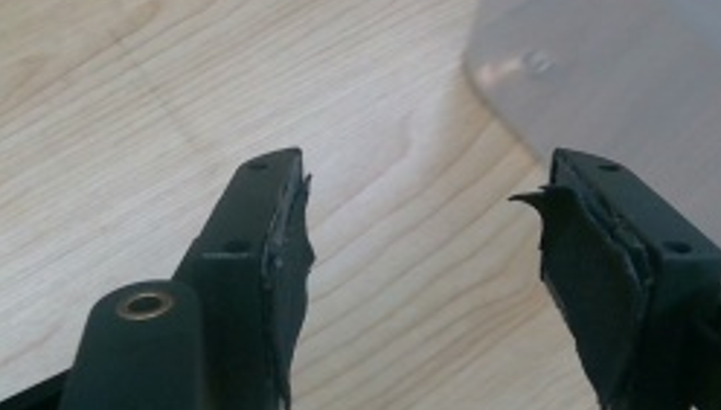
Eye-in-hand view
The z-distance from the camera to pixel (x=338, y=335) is 19.7 cm.
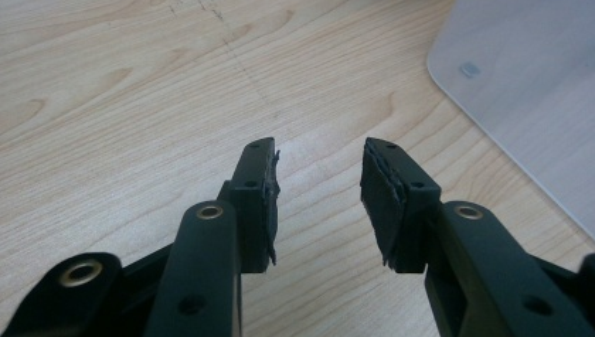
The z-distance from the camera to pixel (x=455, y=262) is 6.4 cm.
